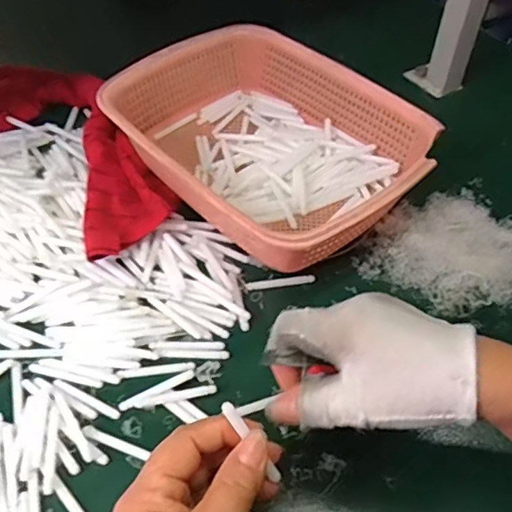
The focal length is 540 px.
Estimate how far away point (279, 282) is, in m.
0.466
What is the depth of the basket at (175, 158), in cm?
52.2
